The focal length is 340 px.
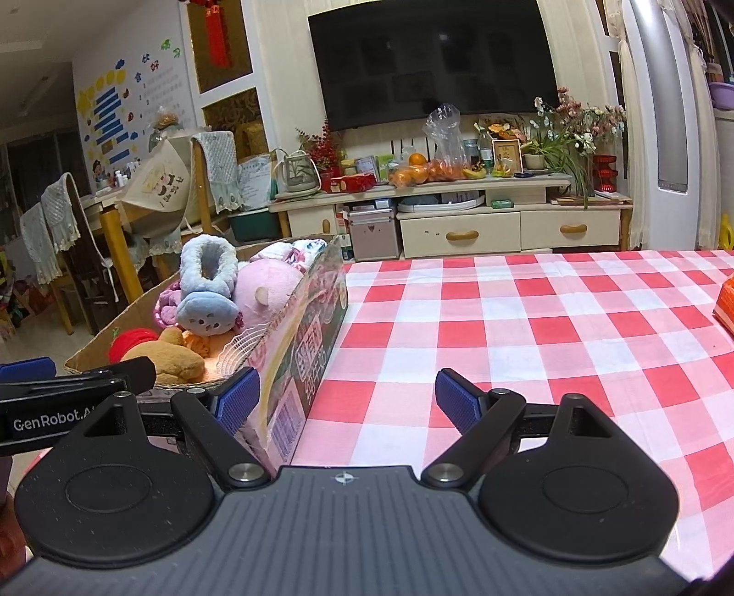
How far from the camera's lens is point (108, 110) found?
1727mm

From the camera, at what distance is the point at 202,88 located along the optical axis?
1515 millimetres

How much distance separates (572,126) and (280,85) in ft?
4.469

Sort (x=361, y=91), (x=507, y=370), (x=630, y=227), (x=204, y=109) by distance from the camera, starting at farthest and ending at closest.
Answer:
(x=204, y=109) > (x=361, y=91) > (x=630, y=227) > (x=507, y=370)

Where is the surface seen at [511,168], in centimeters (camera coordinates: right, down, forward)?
(62.3, -46.0, 114.1)

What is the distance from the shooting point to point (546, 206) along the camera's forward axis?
1130 mm

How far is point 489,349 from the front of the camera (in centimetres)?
32.1

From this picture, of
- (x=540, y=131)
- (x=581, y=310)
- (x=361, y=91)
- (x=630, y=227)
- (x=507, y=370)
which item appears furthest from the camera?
(x=361, y=91)

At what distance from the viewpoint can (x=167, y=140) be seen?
1174 millimetres

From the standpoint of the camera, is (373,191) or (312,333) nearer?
(312,333)

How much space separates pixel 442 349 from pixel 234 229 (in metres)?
1.487

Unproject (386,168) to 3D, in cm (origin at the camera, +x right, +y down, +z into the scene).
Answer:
(16.4, -51.9, 140.3)

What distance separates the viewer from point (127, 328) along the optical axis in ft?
0.894

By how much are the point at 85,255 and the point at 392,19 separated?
173.1 centimetres

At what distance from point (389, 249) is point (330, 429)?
3.762 feet

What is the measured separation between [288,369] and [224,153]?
147.4cm

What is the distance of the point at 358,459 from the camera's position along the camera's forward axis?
237 millimetres

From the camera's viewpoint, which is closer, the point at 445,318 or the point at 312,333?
the point at 312,333

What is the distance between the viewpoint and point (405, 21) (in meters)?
1.124

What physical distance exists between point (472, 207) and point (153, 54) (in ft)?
6.721

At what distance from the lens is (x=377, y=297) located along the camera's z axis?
18.53 inches

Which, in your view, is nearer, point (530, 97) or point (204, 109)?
point (530, 97)

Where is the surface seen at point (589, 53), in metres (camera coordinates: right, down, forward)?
(1.098, -1.075, 0.965)
